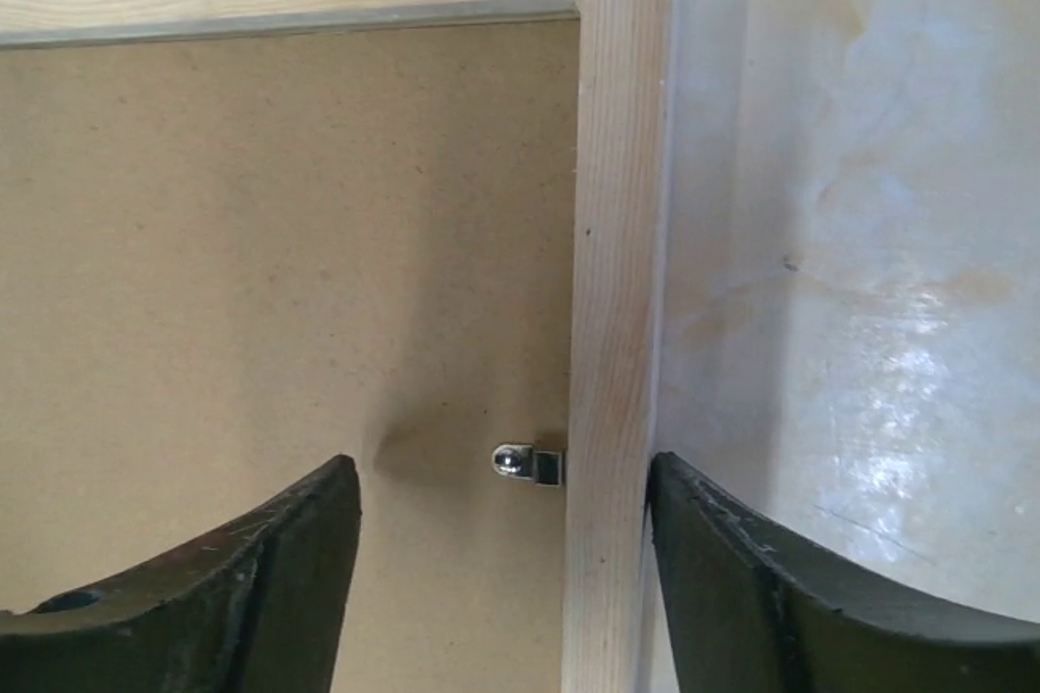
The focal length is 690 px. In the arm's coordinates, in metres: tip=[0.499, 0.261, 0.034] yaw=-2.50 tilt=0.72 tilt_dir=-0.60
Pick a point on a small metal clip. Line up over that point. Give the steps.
Small metal clip: pixel (533, 464)
Where the gripper would land: (511, 459)
Offset right in the picture ≈ 0.005 m
Offset up in the picture ≈ 0.000 m
Picture right, in the arm's axes = (cos(yaw), sin(yaw)) = (cos(-2.50), sin(-2.50)) = (-0.801, -0.598)
Picture up, in the arm's axes = (-sin(yaw), cos(yaw)) = (0.598, -0.801)
Move = offset right × picture right + offset up × picture up = 0.005 × (-0.801, -0.598) + 0.000 × (0.598, -0.801) = (-0.004, -0.003) m
New position = tip + move = (0.499, 0.261) + (-0.004, -0.003) = (0.495, 0.258) m
Length of the move = √((-0.004)² + (-0.003)²) = 0.005 m
Lined up to begin with (within 0.02 m)? 0.005 < 0.02, so yes
